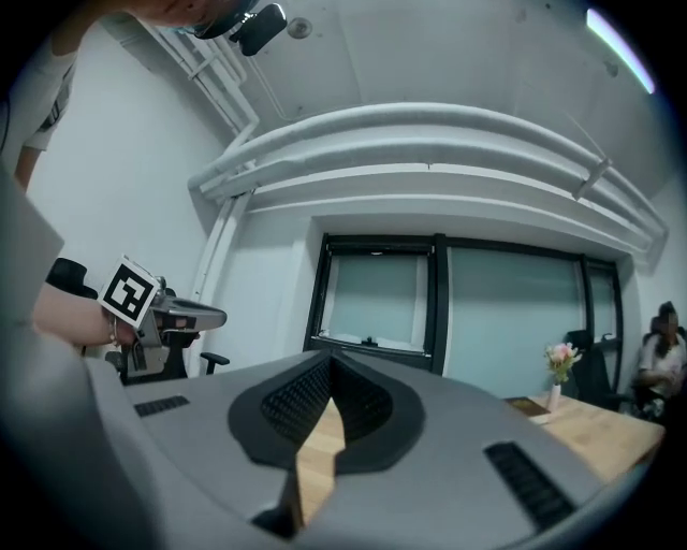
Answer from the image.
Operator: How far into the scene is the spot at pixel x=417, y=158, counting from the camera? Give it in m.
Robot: About 0.742 m from the camera.
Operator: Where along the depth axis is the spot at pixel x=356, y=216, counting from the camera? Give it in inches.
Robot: That's 42.3 in.
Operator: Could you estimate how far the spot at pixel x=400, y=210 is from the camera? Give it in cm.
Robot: 96.8 cm, roughly.
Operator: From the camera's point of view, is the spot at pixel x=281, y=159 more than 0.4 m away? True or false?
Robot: true
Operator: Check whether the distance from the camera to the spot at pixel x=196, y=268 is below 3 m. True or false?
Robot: true
